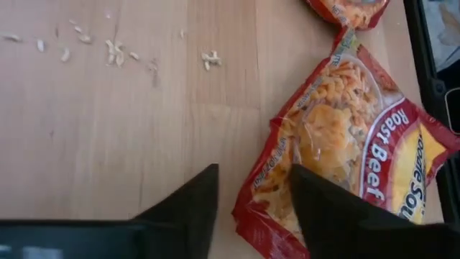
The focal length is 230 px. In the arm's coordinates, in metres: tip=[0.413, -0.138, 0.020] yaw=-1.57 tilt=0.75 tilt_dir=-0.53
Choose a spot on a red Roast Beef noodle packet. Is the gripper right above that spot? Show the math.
Red Roast Beef noodle packet: at (345, 144)
Going straight down, the gripper lands at: (253, 172)
Error right in the picture ≈ 0.031 m
Error up in the picture ≈ 0.011 m
Picture right, in the arm's axes = (cos(yaw), sin(yaw)) = (cos(-1.57), sin(-1.57)) = (0.001, -1.000)
Picture up, in the arm's axes = (-sin(yaw), cos(yaw)) = (1.000, 0.001)
Move = error right · picture right + error up · picture up = 0.031 · (0.001, -1.000) + 0.011 · (1.000, 0.001) = (0.011, -0.031) m
Target = tip + move = (0.413, -0.138) + (0.011, -0.031) = (0.424, -0.169) m
Length of the move = √(0.011² + (-0.031)²) = 0.033 m
Lined up (within 0.02 m)? 0.033 ≥ 0.02, so no
